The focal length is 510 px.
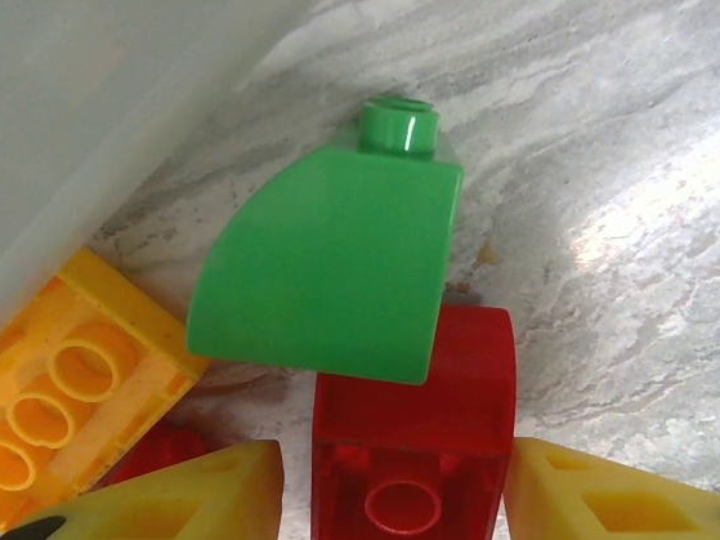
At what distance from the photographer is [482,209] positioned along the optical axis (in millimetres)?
87

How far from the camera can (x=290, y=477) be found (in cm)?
11.4

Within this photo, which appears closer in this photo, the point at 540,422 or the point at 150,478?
the point at 150,478

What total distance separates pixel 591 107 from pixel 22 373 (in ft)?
0.367

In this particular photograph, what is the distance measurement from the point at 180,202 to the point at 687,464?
0.115 meters

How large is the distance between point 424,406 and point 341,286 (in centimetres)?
3.0

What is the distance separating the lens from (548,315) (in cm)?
9.3

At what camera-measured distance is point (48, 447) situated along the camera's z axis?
10.2cm

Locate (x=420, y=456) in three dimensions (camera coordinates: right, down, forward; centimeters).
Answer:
(1.0, 3.1, 8.2)

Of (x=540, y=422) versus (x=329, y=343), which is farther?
(x=540, y=422)

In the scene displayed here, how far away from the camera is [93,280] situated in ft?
0.292

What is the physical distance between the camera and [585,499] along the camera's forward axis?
0.066 meters

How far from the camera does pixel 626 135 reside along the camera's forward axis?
3.16 inches

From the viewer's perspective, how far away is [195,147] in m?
0.088

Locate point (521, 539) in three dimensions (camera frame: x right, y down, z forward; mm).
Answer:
(27, 44, 81)

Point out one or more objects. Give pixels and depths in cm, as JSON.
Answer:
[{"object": "orange-yellow brick", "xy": [62, 385], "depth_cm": 9.3}, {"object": "green curved brick", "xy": [332, 264], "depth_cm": 6.0}, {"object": "red brick", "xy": [461, 380], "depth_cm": 7.9}]

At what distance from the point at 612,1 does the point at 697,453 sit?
3.54 inches
